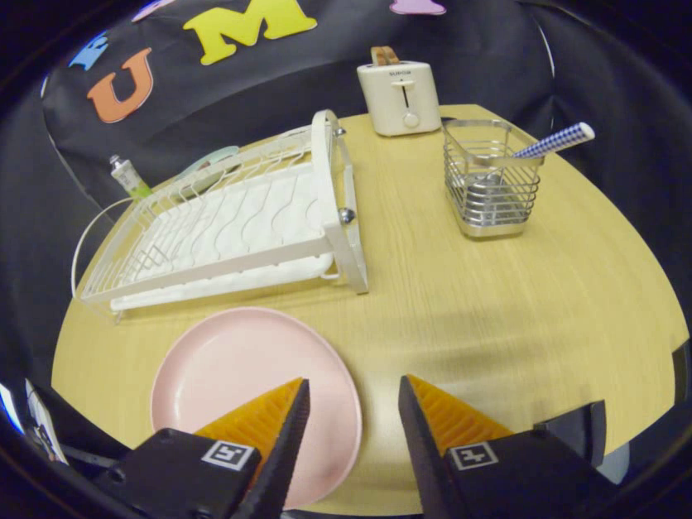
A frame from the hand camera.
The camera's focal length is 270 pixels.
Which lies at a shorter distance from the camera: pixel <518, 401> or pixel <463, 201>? Pixel <518, 401>.
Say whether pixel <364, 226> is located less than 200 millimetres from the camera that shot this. No.
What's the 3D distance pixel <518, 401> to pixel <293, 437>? 142 millimetres.
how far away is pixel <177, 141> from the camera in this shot 660 millimetres.
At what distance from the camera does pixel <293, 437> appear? 84 millimetres.
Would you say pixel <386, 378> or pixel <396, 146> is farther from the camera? Pixel <396, 146>.
